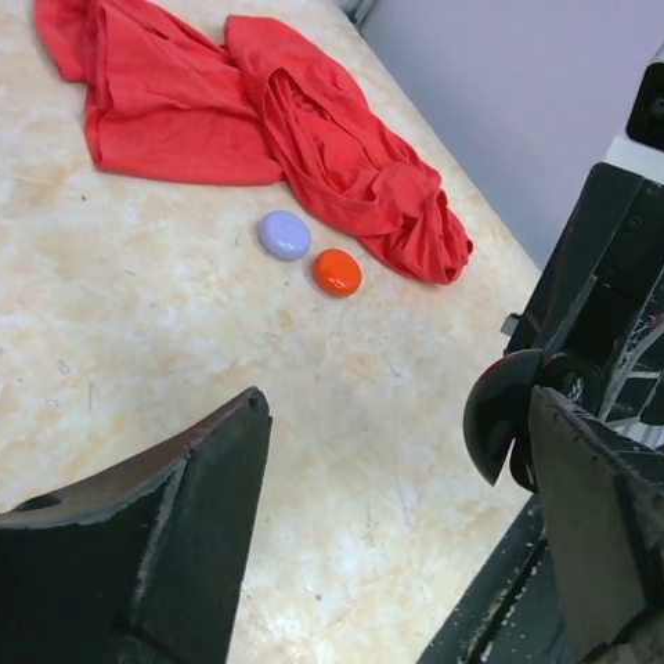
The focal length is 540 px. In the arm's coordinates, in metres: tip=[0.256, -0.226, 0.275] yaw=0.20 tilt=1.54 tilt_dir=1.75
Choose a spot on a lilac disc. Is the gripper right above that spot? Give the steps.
Lilac disc: at (284, 234)
Spot straight below the gripper: (172, 587)
Error right in the image ≈ 0.016 m
Error up in the image ≈ 0.296 m
Image right, in the arm's axes = (cos(yaw), sin(yaw)) = (cos(0.20), sin(0.20)) = (0.980, 0.199)
Image up, in the arm's axes = (-sin(yaw), cos(yaw)) = (-0.199, 0.980)
Move = error right × image right + error up × image up = 0.016 × (0.980, 0.199) + 0.296 × (-0.199, 0.980) = (-0.043, 0.293) m
Target = tip + move = (0.256, -0.226) + (-0.043, 0.293) = (0.213, 0.067) m
Length of the move = √((-0.043)² + 0.293²) = 0.296 m
Lined up (within 0.02 m)? 0.296 ≥ 0.02, so no
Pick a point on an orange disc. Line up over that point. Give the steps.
Orange disc: at (336, 269)
Spot straight below the gripper: (172, 587)
Error right in the image ≈ 0.072 m
Error up in the image ≈ 0.284 m
Image right, in the arm's axes = (cos(yaw), sin(yaw)) = (cos(0.20), sin(0.20)) = (0.980, 0.199)
Image up, in the arm's axes = (-sin(yaw), cos(yaw)) = (-0.199, 0.980)
Move = error right × image right + error up × image up = 0.072 × (0.980, 0.199) + 0.284 × (-0.199, 0.980) = (0.014, 0.293) m
Target = tip + move = (0.256, -0.226) + (0.014, 0.293) = (0.270, 0.067) m
Length of the move = √(0.014² + 0.293²) = 0.293 m
Lined up before the move (within 0.02 m)? 0.293 ≥ 0.02, so no
